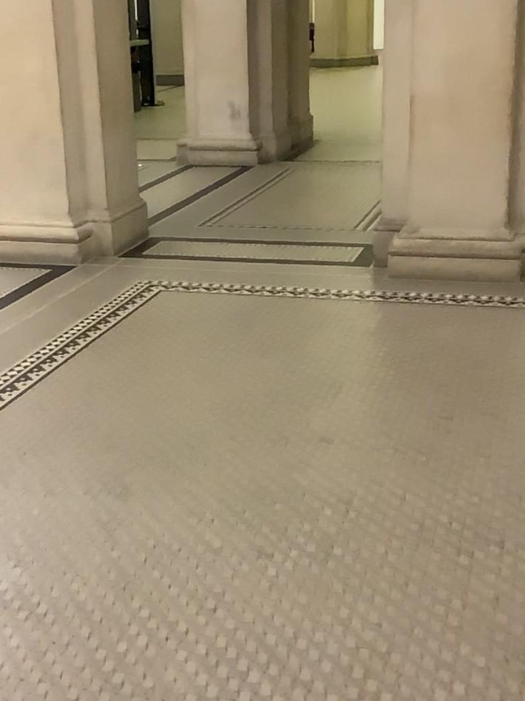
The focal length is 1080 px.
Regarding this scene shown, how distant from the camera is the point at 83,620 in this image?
280 centimetres

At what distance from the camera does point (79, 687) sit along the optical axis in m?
2.53

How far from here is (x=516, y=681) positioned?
253 centimetres

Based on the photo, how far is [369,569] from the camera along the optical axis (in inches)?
119

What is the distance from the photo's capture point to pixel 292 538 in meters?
3.20

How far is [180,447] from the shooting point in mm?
3854

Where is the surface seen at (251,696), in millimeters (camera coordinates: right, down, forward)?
(-25, 797, 2491)

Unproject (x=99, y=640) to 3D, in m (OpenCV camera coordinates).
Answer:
(-0.41, 0.73, 2.71)

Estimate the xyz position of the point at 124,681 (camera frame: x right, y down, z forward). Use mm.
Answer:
(-326, 783, 2550)

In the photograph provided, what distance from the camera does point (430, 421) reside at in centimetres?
403

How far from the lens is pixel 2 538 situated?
127 inches

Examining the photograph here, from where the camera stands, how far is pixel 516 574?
2.98 meters
